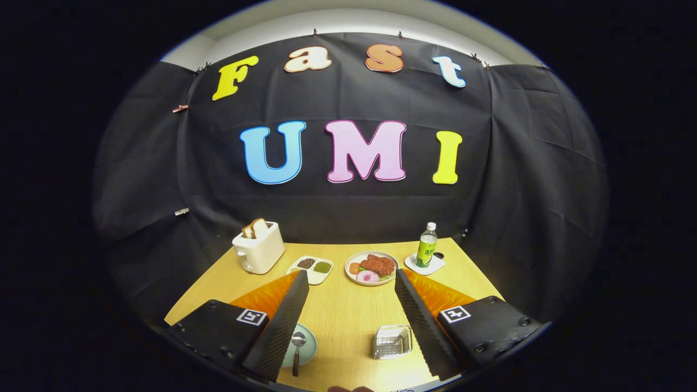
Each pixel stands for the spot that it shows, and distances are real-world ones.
How far apart, point to point, are the point at [243, 184] and the point at [254, 248]?
Answer: ~0.429 m
How far apart, point to point, are the wooden table at pixel [348, 321] and the white toaster at pixel [258, 247]?
Answer: ~0.423 m
How far apart, point to point, are the green bottle at pixel [427, 245] and the point at [317, 334]?
Answer: ~0.478 m
How far apart, point to point, are the point at [262, 194] and the point at [289, 201]?
Answer: ~0.152 m
How far apart, point to point, are the point at [420, 224] and the point at [216, 113]?
Answer: ~1.337 m
If you measured from the camera, would the point at [420, 224] or the green bottle at pixel [427, 245] be closer?
Answer: The green bottle at pixel [427, 245]
farther from camera: the wooden table at pixel [348, 321] than the point at [216, 113]? Write 1 for yes and 0 for no.
Answer: 0
